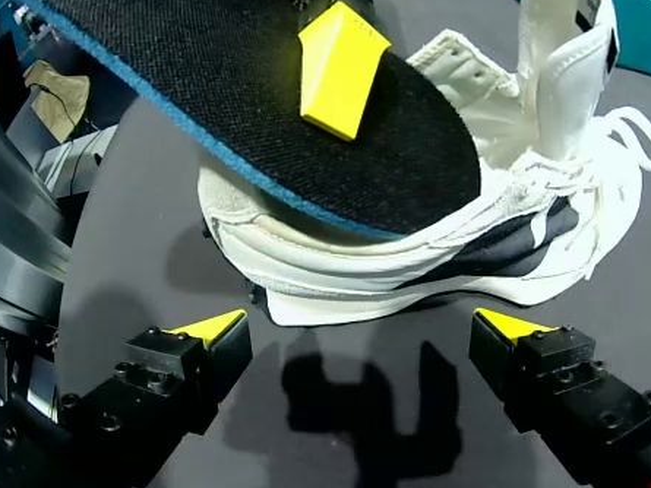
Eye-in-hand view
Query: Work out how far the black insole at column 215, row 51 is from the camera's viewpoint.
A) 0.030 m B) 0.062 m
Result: B
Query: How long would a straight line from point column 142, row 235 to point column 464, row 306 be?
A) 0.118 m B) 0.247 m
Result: B
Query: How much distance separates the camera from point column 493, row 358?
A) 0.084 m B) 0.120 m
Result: A
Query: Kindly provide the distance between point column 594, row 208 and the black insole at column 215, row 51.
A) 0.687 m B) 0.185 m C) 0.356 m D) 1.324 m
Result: B
